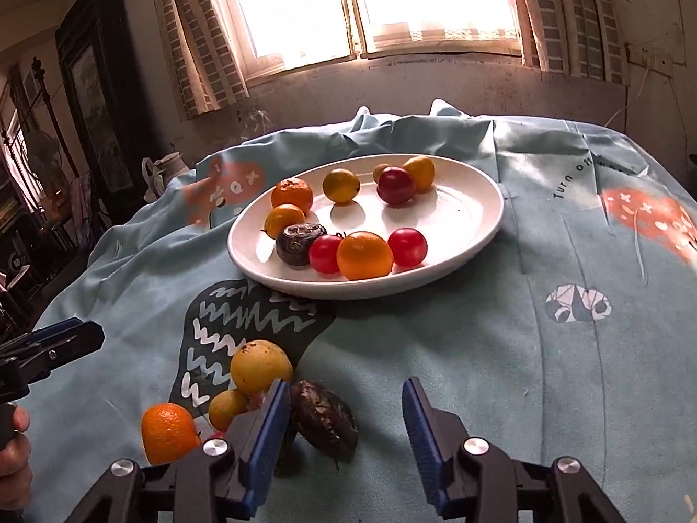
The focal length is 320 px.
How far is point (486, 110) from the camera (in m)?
0.838
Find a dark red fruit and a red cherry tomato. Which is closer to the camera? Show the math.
Dark red fruit: at (395, 189), depth ≈ 30.1 cm
Red cherry tomato: at (322, 252), depth ≈ 23.7 cm
Depths: 23.7 < 30.1
Answer: red cherry tomato
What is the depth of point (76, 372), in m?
0.244
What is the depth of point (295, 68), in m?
0.921
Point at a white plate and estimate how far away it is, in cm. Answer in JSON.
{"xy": [459, 214], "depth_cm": 28.2}
